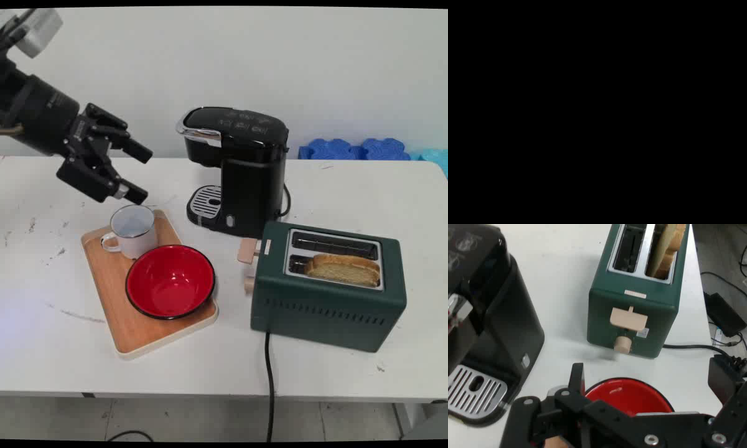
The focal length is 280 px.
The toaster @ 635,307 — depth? 39.6 centimetres
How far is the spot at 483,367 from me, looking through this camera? 46.2 centimetres
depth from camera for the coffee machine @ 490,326 33.5 centimetres
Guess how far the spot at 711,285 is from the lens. 137.5 centimetres
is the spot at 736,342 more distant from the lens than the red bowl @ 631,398 Yep
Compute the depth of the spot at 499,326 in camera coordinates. 35.0 centimetres
